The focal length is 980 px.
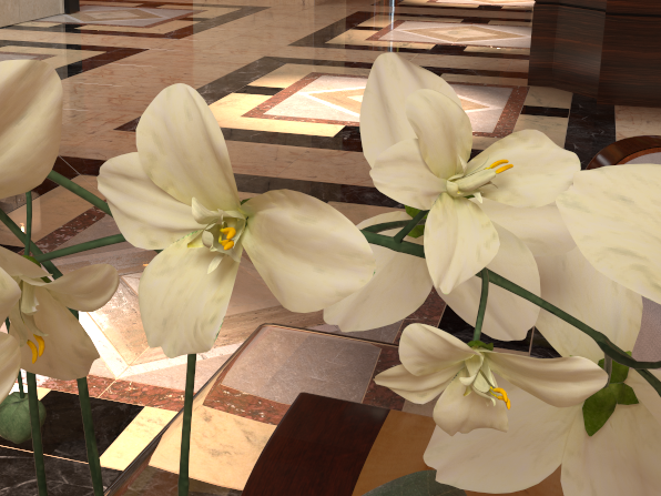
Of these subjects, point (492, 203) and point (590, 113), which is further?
point (590, 113)

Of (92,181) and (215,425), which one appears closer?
(215,425)

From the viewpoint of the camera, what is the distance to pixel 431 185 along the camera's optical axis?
13.4 inches

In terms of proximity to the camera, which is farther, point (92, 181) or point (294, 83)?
point (294, 83)

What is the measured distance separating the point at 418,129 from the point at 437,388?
0.09m

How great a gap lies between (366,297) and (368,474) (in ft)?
2.15

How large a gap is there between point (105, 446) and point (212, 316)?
6.00 ft

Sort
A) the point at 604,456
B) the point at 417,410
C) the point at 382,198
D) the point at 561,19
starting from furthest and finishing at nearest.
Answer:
the point at 561,19
the point at 382,198
the point at 417,410
the point at 604,456

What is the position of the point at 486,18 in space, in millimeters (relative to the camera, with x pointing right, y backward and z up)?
(1417, -8891, 2088)

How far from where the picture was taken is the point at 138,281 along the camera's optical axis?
9.48ft

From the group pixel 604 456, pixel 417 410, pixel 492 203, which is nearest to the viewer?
pixel 492 203

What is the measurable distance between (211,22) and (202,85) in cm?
281

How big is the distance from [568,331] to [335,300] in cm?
27

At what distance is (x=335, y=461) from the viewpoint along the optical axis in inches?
45.1

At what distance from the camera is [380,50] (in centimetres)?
704

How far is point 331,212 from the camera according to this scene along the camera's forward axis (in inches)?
11.5

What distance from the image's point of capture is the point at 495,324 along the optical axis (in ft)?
1.61

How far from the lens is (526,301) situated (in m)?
0.49

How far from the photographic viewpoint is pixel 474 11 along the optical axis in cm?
936

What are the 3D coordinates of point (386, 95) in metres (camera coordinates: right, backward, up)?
(0.03, -0.50, 0.08)

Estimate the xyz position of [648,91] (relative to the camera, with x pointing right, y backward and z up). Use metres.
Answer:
(1.71, -5.33, 0.84)

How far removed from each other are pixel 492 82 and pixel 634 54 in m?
0.92

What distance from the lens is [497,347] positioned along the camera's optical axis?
2.56 m
